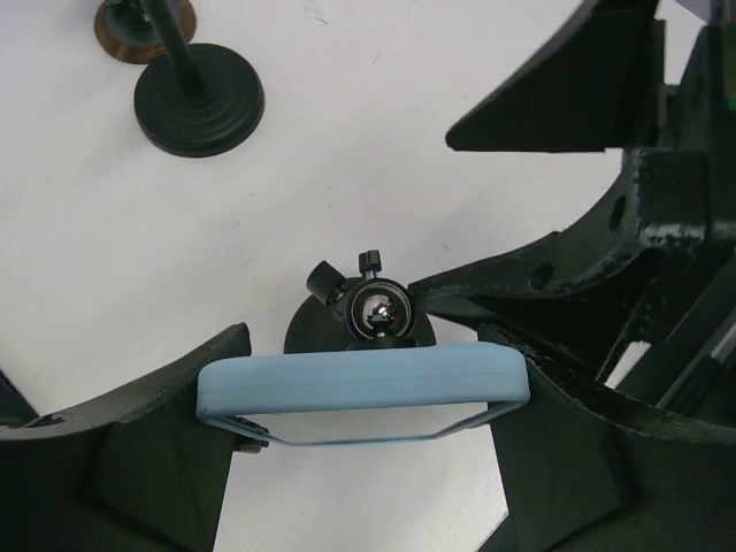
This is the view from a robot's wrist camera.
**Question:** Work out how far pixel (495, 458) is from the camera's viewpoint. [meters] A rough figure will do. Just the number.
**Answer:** 0.32

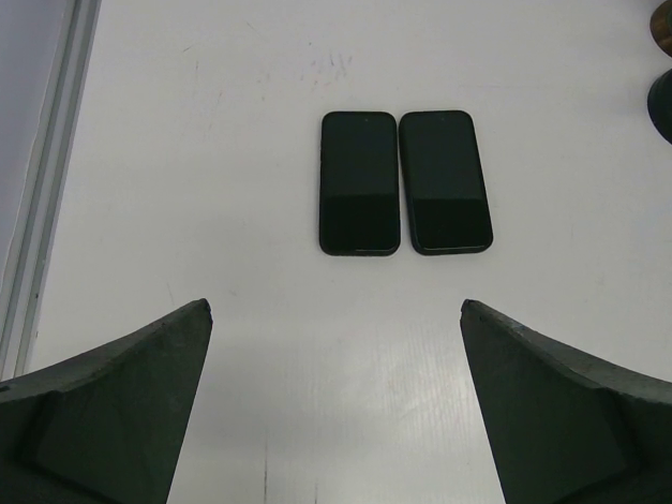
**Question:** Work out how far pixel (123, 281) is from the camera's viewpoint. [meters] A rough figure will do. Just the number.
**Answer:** 0.38

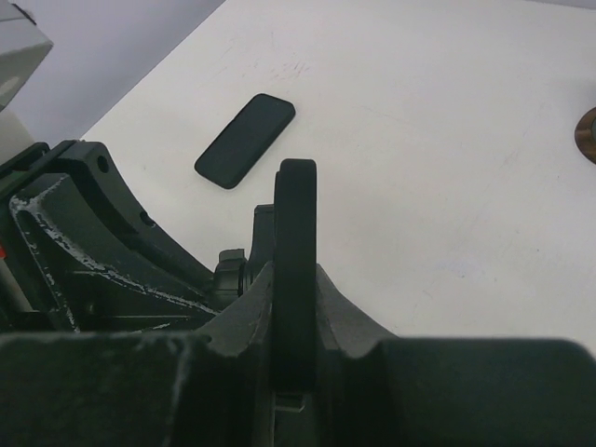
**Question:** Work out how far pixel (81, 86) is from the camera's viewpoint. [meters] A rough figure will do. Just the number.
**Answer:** 0.65

